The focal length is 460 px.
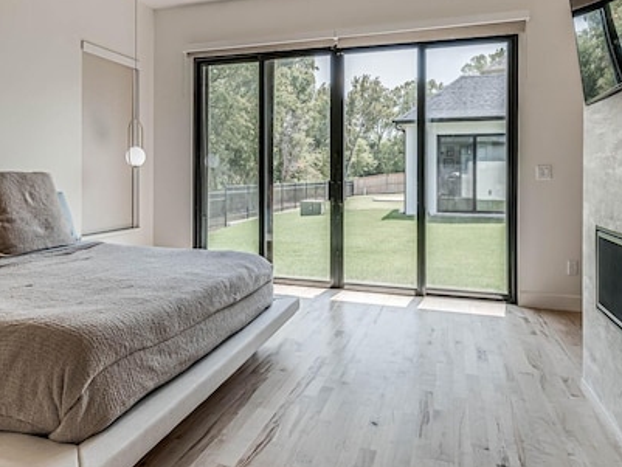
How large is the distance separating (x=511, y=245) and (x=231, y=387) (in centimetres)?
274

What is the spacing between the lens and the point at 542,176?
385 cm

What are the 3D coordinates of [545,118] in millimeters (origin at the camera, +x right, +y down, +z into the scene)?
(1925, -958, 3799)

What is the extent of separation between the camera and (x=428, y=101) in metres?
4.11

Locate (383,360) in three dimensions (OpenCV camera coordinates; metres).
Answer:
(0.42, 0.73, 2.76)

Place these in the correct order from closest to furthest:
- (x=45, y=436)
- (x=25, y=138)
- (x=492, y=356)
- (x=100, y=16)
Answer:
1. (x=45, y=436)
2. (x=492, y=356)
3. (x=25, y=138)
4. (x=100, y=16)

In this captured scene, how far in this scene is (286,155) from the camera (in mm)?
4554

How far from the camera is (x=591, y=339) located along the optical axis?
7.61 ft

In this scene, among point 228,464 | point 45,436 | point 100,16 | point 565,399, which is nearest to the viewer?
point 45,436

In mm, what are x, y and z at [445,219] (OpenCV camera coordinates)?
(1199, -139, 4149)

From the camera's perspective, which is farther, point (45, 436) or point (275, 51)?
point (275, 51)

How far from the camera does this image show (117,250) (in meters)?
3.00

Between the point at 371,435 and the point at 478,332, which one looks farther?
the point at 478,332

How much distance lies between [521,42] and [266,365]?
327 centimetres

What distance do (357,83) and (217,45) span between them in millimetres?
1477

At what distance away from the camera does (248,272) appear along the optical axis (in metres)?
2.58

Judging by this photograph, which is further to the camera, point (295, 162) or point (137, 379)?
point (295, 162)

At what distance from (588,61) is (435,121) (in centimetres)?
206

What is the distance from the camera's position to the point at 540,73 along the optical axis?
3.77 metres

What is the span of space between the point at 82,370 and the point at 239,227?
3.48 meters

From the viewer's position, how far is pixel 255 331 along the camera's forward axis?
251 centimetres

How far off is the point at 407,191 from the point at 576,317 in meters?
1.64

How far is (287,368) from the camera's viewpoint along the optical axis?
263cm
